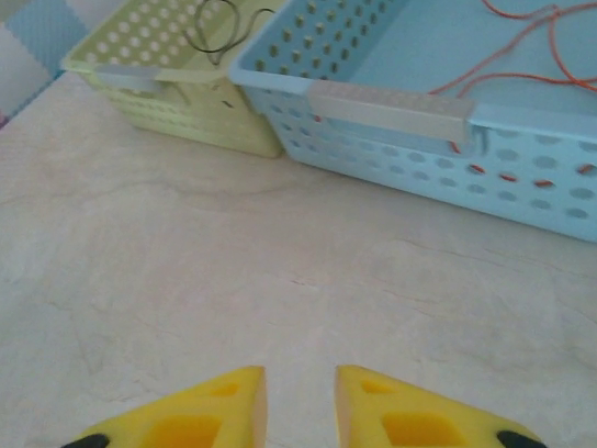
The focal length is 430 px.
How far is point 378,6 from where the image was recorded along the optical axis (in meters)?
0.34

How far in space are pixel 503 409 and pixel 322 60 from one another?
0.781 feet

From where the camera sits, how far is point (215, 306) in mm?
260

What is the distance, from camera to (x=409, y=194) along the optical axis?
0.843ft

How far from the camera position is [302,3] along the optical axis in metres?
0.27

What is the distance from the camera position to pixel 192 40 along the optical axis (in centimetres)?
45.1

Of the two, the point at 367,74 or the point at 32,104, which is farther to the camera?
the point at 32,104

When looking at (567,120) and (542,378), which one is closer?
(567,120)

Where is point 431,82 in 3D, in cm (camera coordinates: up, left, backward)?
(9.8, -9.3, -30.0)

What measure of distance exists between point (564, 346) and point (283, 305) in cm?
13.6

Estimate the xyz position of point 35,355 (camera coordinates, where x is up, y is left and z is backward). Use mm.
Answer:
(-90, 180, -290)

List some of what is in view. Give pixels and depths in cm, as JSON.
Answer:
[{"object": "green basket", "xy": [135, 70], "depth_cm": 29.6}]

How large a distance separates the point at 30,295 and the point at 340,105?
0.28 metres

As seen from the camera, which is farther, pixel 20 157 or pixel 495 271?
pixel 20 157

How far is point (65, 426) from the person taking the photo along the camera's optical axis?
247 mm

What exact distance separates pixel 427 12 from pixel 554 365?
0.29 m

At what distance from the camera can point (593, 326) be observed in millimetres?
183

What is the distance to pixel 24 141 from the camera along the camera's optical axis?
49.8 cm
